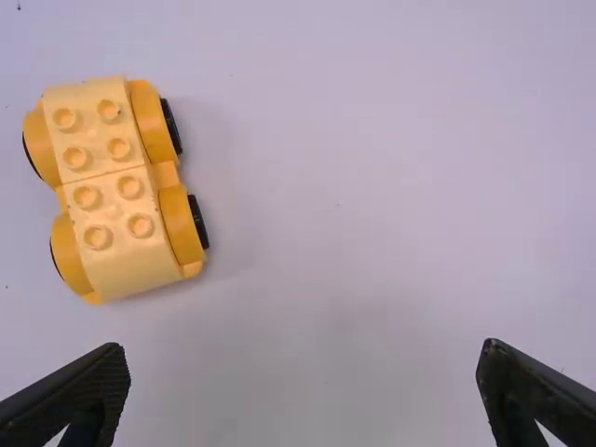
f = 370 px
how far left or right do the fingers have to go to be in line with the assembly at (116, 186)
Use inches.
About 2.8 inches to the left, I think.
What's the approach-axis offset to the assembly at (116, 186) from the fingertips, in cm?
Roughly 6.0 centimeters ahead of the tips.
